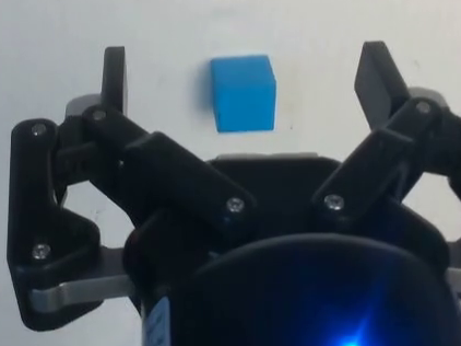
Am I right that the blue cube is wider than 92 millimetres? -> No
